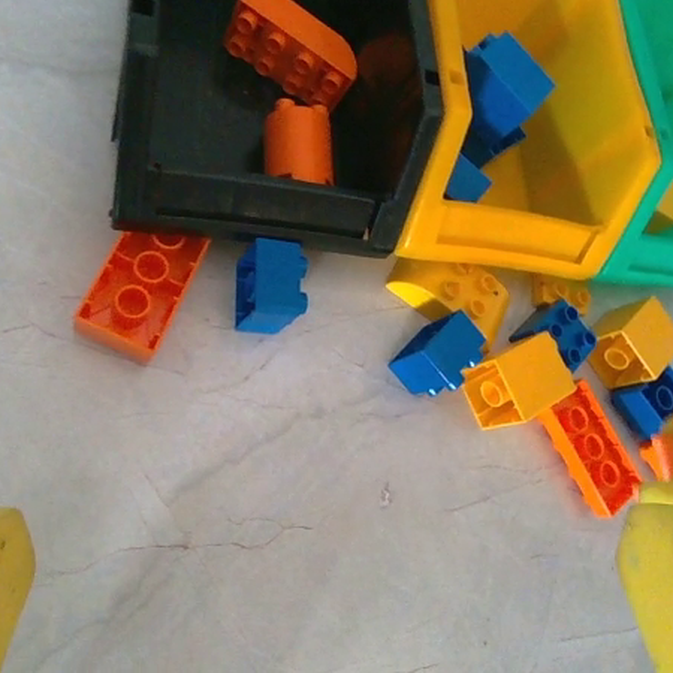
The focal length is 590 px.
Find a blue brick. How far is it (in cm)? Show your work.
Position in the image: (271, 283)
Endpoints: (271, 240), (271, 334)
Apparent span = 334 - 240 = 94 px
Actual span ≈ 4.0 cm
Depth = focal length · actual span / apparent span = 590 · 4.0 / 94 = 25.1 cm
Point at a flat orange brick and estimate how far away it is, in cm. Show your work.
Position in the image: (144, 293)
Endpoints: (109, 346), (165, 235)
Apparent span = √((165 - 109)² + (346 - 235)²) = 124 px
Actual span ≈ 4.9 cm
Depth = focal length · actual span / apparent span = 590 · 4.9 / 124 = 23.3 cm
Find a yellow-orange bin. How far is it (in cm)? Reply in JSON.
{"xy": [530, 241], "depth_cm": 28.3}
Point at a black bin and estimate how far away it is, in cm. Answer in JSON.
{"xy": [254, 202], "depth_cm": 23.4}
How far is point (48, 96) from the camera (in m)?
0.252
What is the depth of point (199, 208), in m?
0.228
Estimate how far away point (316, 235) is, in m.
0.246
